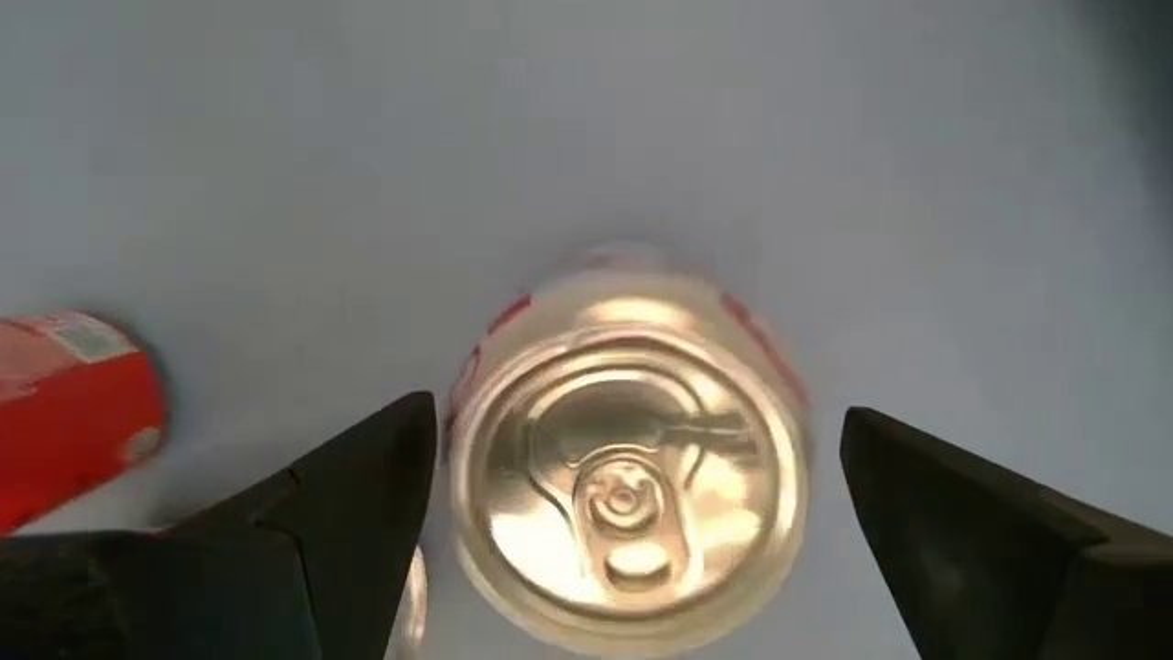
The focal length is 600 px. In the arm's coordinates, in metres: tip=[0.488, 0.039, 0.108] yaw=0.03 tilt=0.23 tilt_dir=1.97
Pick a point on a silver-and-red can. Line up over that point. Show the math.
Silver-and-red can: pixel (83, 411)
Where the gripper would land: (646, 433)
Error right in the image: about -0.172 m
Error up in the image: about -0.016 m (measured parallel to the ground, though from here the point appears above the landing spot)
Image right, in the arm's axes = (cos(yaw), sin(yaw)) = (cos(0.03), sin(0.03)) = (1.000, 0.030)
Image up, in the arm's axes = (-sin(yaw), cos(yaw)) = (-0.030, 1.000)
Move = error right * image right + error up * image up = -0.172 * (1.000, 0.030) + (-0.016) * (-0.030, 1.000) = (-0.172, -0.021) m
Goal = tip + move = (0.488, 0.039) + (-0.172, -0.021) = (0.316, 0.018) m
Length of the move = sqrt((-0.172)^2 + (-0.021)^2) = 0.173 m
Lined up before moving (within 0.02 m)? 0.173 >= 0.02, so no
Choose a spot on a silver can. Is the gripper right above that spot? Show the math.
Silver can: pixel (629, 409)
Where the gripper would land: (646, 433)
Error right in the image: about -0.003 m
Error up in the image: about 0.008 m
Image right, in the arm's axes = (cos(yaw), sin(yaw)) = (cos(0.03), sin(0.03)) = (1.000, 0.030)
Image up, in the arm's axes = (-sin(yaw), cos(yaw)) = (-0.030, 1.000)
Move = error right * image right + error up * image up = -0.003 * (1.000, 0.030) + 0.008 * (-0.030, 1.000) = (-0.003, 0.008) m
Goal = tip + move = (0.488, 0.039) + (-0.003, 0.008) = (0.485, 0.047) m
Length of the move = sqrt((-0.003)^2 + 0.008^2) = 0.009 m
Lined up (within 0.02 m)? 0.009 < 0.02, so yes
